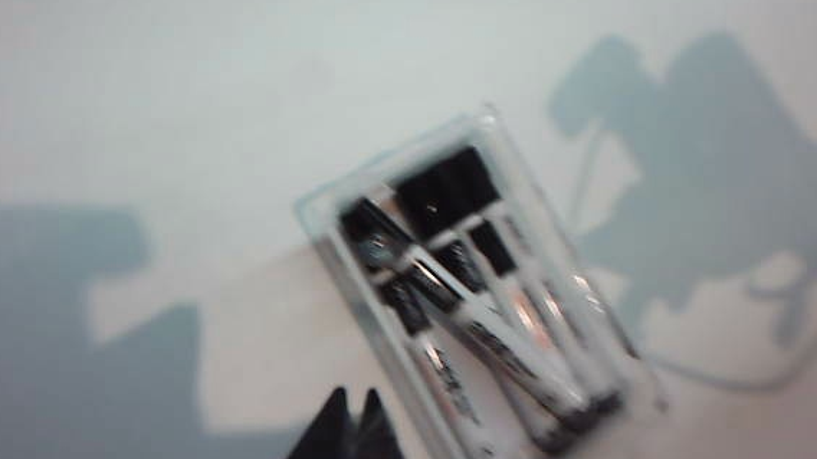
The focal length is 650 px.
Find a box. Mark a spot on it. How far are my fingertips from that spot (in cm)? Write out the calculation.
Where the fingertips would meet: at (352, 416), depth ≈ 9.5 cm
Box: at (321, 215), depth ≈ 30.6 cm
Forward = object depth − fingertip depth = 30.6 − 9.5 = 21.1 cm
Right of the fingertips ≈ -3.5 cm
Down from the fingertips ≈ -0.9 cm
Straight-line distance = √(forward² + right² + down²) = √(21.1² + (-3.5)² + (-0.9)²) = 21.4 cm
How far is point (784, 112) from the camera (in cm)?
41.7
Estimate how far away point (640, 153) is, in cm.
37.3
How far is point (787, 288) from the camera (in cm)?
37.7
